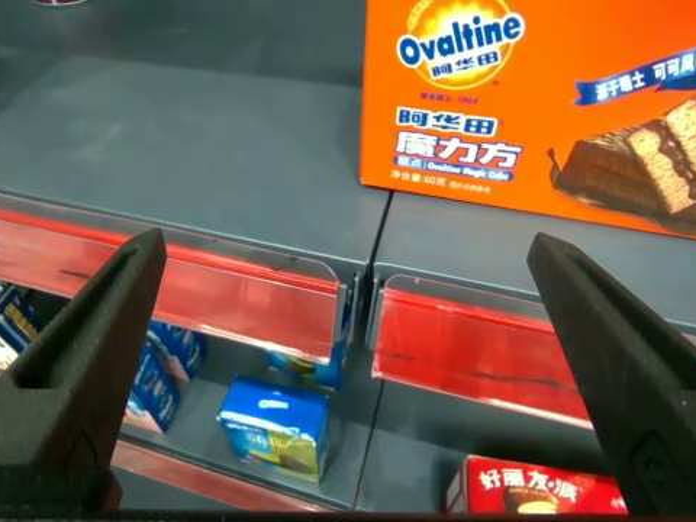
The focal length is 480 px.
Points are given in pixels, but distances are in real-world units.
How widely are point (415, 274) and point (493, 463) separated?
1.015 feet

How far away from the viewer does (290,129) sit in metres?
0.260

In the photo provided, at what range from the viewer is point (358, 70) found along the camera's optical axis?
0.303 meters

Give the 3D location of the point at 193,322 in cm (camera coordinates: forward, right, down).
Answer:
(22.3, -7.4, 3.0)

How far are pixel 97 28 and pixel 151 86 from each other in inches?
4.27

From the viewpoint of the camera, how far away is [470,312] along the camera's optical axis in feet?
0.607

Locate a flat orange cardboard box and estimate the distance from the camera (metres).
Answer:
(566, 102), 0.176 metres

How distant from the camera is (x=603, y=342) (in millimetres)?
94

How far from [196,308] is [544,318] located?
0.491ft

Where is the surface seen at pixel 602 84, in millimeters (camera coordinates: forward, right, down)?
(169, 88, -61)

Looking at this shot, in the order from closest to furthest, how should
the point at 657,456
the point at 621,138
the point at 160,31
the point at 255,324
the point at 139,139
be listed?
the point at 657,456 → the point at 621,138 → the point at 255,324 → the point at 139,139 → the point at 160,31

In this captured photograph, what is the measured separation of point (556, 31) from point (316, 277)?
123 millimetres

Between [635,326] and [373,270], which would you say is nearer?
[635,326]

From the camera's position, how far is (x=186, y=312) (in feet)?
0.728

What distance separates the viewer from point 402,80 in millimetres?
185

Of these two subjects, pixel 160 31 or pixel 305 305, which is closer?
pixel 305 305

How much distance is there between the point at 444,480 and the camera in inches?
19.82

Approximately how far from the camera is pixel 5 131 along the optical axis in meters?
0.261
